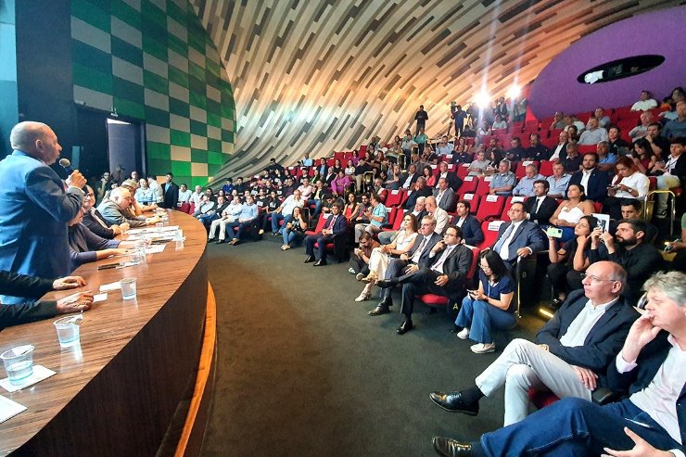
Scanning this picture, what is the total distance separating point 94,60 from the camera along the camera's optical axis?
249 inches

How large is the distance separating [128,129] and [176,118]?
1275 mm

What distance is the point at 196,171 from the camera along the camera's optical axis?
927 centimetres

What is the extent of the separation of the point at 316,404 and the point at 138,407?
0.98 metres

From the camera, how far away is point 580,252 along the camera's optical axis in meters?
2.71

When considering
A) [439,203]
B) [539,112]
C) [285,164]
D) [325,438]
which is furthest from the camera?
[285,164]

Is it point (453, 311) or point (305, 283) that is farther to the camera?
point (305, 283)

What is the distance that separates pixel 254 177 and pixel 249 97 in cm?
290

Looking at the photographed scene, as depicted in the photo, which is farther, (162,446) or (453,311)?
(453,311)

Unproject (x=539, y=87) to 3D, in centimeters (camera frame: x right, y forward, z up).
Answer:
(537, 877, 386)

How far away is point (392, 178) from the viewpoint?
23.9 ft

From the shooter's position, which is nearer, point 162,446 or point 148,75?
point 162,446

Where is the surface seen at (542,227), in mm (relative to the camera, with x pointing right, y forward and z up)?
(2216, 3551, 10)

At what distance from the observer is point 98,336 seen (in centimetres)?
97

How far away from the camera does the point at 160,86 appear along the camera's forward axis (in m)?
7.95

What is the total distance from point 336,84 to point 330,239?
6.95 meters

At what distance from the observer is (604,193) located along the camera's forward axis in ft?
11.9

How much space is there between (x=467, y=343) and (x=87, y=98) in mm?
7642

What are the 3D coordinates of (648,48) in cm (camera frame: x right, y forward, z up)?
(624, 654, 367)

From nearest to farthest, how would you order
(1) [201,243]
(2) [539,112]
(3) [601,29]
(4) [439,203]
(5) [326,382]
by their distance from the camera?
(5) [326,382], (1) [201,243], (4) [439,203], (3) [601,29], (2) [539,112]

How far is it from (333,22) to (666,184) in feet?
26.8

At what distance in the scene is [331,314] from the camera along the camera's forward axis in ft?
9.68

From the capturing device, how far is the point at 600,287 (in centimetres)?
152
